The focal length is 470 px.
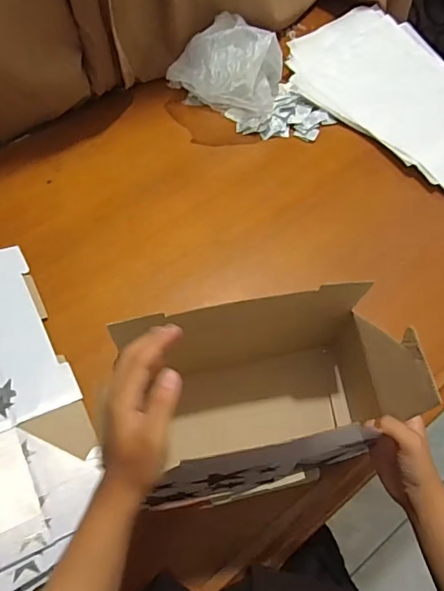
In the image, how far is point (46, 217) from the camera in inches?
29.65

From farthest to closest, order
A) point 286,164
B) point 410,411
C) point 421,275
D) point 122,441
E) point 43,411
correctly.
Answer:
point 286,164
point 421,275
point 43,411
point 410,411
point 122,441

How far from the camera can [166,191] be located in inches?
30.96

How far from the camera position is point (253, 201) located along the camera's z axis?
76.6 centimetres

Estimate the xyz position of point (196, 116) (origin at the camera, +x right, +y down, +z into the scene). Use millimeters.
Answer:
(-47, -325, 858)

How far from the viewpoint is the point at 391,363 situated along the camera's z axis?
0.476 m

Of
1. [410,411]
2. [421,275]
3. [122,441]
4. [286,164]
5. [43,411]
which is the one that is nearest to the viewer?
[122,441]

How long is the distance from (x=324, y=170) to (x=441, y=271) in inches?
9.69

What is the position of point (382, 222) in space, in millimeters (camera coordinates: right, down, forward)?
(256, -118, 758)

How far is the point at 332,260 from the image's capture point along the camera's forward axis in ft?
2.397

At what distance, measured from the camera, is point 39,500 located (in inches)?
21.03

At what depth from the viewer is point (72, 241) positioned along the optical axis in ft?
2.412

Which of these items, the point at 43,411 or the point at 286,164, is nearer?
the point at 43,411

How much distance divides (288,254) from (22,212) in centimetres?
43.1

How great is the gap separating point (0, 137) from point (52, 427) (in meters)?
0.523

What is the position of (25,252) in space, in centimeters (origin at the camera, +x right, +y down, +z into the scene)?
(-30.1, -6.7, 71.6)

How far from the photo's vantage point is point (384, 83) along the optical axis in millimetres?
870

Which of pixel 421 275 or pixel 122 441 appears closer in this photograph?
pixel 122 441

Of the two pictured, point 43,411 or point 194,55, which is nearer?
point 43,411

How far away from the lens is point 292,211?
75.1 cm

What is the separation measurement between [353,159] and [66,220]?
487 millimetres

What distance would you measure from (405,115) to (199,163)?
37.4cm

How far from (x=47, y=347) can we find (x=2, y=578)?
271mm
